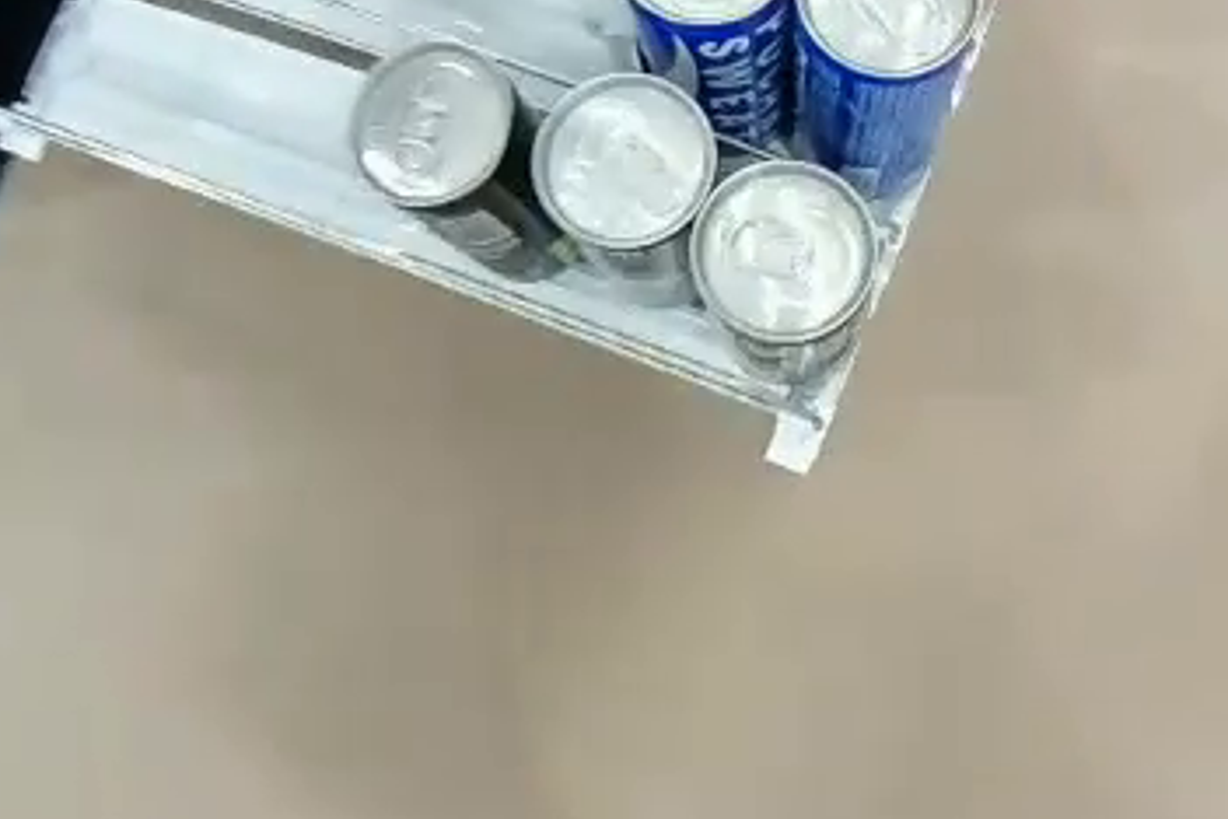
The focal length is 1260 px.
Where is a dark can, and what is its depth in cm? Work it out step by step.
Location: (439, 127)
Endpoints: (374, 188), (530, 148)
Apparent size = √((530 - 374)² + (188 - 148)²) = 161 px
Real size ≈ 4.8 cm
Depth = focal length × real size / apparent size = 1260 × 4.8 / 161 = 37.6 cm
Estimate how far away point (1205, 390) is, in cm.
45.9
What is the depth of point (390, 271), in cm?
47.8
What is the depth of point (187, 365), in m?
0.484
